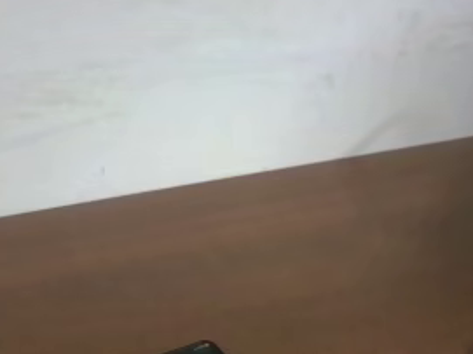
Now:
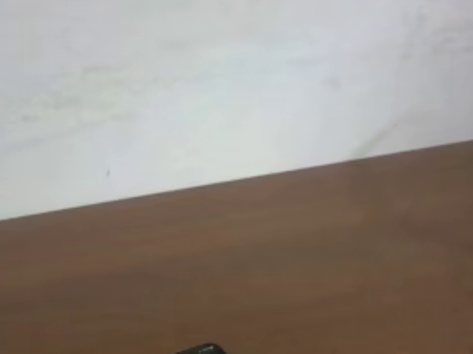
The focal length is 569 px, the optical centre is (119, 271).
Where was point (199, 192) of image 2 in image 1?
[195, 189]
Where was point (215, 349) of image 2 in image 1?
[210, 346]
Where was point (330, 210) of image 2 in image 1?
[326, 207]
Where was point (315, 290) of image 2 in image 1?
[310, 287]
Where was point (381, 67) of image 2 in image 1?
[376, 64]
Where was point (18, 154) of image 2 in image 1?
[13, 151]
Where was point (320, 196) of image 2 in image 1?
[315, 193]
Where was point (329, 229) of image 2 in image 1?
[324, 226]
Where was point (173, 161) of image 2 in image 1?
[169, 158]
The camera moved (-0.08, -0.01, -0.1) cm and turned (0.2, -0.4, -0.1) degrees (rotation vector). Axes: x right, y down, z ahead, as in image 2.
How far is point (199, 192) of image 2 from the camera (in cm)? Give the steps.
Same point in image 1: (195, 189)
Lens distortion: small
With the camera's turn undone = (195, 189) rotated by (-0.2, 0.4, 0.1) degrees = (199, 191)
Disparity in y = 191 − 192 = -1 px, too small to triangulate
Depth ≈ 63.4 cm
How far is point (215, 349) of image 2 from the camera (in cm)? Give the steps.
Same point in image 1: (210, 346)
Lens distortion: small
With the camera's turn undone = (210, 346) rotated by (-0.2, 0.4, 0.1) degrees = (214, 348)
Disparity in x = 214 − 215 = -1 px, too small to triangulate
Depth ≈ 38.5 cm
